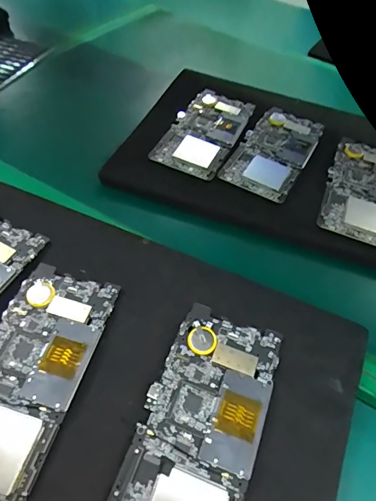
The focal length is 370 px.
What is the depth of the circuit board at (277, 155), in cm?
40.7
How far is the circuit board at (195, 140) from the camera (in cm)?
41.9
